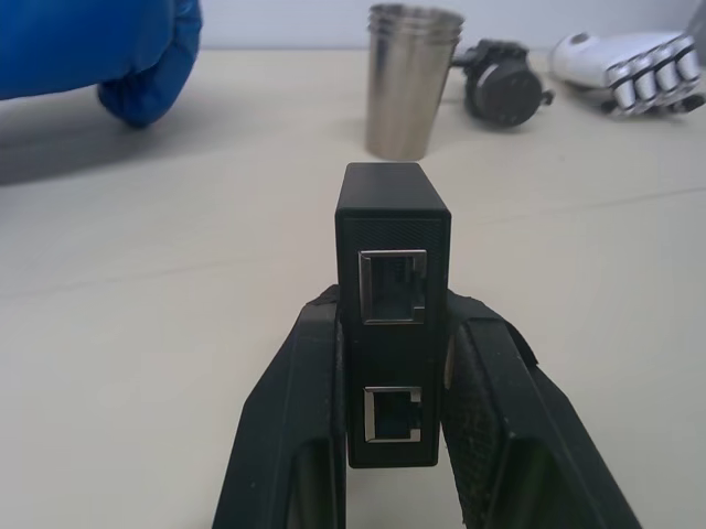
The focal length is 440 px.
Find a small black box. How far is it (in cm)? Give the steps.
Position in the image: (393, 219)
Endpoints: (340, 315), (445, 315)
Span in pixels = 445 - 340 = 105 px
Actual span ~ 1.9 cm
Distance from the camera = focal length * actual span / span in pixels = 440 * 1.9 / 105 = 8.0 cm
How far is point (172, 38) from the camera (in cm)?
27.5
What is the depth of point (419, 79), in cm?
28.6
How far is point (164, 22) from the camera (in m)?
0.26
